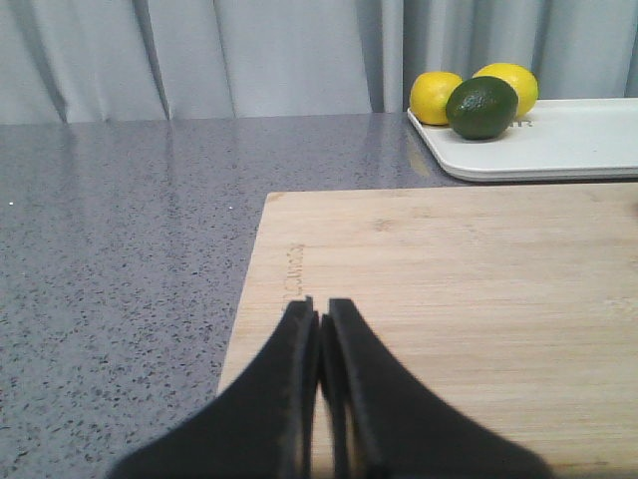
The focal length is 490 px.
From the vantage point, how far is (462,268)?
0.873 feet

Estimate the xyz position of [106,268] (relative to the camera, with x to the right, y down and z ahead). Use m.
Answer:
(-0.135, 0.032, 0.310)

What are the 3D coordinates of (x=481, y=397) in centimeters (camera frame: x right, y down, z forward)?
(6.0, 6.7, 18.4)

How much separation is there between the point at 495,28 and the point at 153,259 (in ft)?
1.859

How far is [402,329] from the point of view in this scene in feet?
0.723

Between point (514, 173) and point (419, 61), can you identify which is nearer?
point (514, 173)

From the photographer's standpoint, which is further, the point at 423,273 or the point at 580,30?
the point at 580,30

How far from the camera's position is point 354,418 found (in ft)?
0.237

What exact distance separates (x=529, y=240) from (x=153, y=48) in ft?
1.767

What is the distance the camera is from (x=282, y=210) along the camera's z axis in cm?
34.5

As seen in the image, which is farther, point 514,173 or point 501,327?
point 514,173

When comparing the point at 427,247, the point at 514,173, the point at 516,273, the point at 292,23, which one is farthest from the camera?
the point at 292,23

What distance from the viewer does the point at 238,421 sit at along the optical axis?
6.7cm

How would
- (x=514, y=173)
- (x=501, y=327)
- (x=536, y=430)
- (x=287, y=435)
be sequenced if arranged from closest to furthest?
(x=287, y=435), (x=536, y=430), (x=501, y=327), (x=514, y=173)

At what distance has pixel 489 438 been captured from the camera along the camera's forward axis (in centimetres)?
6.4

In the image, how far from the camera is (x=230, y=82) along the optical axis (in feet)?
2.170

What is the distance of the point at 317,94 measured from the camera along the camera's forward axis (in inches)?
26.40

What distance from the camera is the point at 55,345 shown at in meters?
0.243

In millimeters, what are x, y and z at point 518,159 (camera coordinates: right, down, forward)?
(191, -56, 471)

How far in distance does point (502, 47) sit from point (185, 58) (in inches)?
16.63

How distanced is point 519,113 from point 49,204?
508 mm

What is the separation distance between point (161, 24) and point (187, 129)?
13.2 cm

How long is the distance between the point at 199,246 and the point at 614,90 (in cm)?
63.3
